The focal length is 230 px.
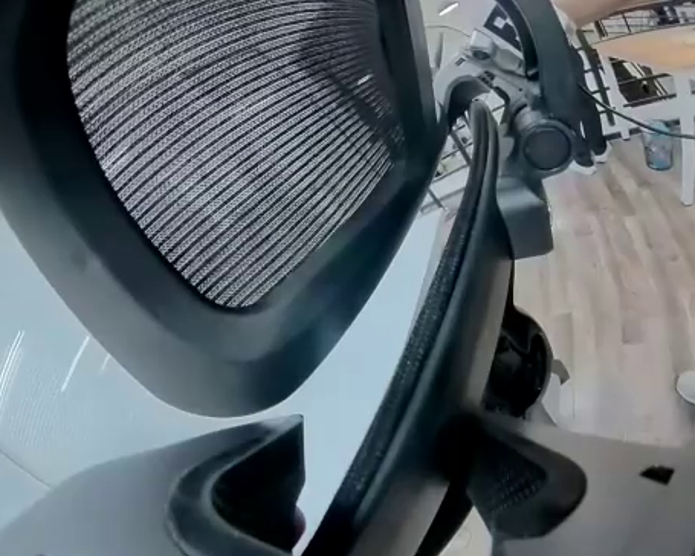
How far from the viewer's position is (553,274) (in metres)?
0.873

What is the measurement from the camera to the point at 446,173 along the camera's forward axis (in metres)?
2.116

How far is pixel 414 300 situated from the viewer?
1.577 feet

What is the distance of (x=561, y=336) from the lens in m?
0.688

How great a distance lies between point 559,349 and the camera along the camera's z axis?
66.7 cm

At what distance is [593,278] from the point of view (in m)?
0.693

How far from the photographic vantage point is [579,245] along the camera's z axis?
82.8 cm

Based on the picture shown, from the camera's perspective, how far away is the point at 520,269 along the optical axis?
104.8 cm

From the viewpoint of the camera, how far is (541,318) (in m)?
0.806

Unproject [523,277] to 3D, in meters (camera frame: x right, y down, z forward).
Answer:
(0.921, -0.023, 1.007)
